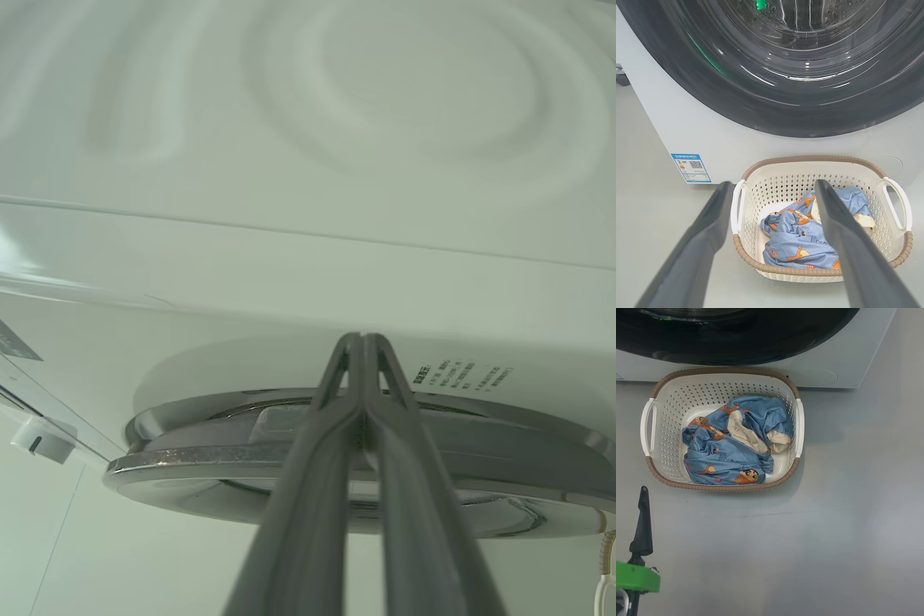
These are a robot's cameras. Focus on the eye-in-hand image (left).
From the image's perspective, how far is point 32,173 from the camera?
0.252 m

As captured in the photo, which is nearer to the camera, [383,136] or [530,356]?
[530,356]

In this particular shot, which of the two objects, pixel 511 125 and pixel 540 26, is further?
pixel 540 26

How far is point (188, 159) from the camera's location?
0.268 meters

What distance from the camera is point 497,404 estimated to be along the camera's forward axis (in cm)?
25.8

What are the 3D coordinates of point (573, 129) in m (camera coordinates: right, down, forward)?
(0.220, -0.150, 0.327)

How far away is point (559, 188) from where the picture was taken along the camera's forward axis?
0.283 meters

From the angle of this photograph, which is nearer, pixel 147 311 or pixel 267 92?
pixel 147 311

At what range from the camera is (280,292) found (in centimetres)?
22.0

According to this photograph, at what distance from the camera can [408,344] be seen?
0.221 meters

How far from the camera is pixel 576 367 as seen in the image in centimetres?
21.9

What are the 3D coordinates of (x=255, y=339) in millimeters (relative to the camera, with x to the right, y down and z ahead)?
(-28, 17, 232)

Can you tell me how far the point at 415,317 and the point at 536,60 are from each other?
1.139ft

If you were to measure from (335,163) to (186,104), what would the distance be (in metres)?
0.116

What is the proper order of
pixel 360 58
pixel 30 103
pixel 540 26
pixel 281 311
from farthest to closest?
pixel 540 26, pixel 360 58, pixel 30 103, pixel 281 311

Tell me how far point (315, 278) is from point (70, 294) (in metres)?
0.121

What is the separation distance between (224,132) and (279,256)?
112 mm

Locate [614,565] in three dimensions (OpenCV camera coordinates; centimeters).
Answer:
(37.6, 31.8, 47.4)

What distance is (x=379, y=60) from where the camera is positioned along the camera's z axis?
357mm

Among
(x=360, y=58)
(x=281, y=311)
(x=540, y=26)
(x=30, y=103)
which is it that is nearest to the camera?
(x=281, y=311)

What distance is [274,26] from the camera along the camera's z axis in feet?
1.228

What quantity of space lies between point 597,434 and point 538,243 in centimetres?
14.2

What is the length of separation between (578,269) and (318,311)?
16.5cm
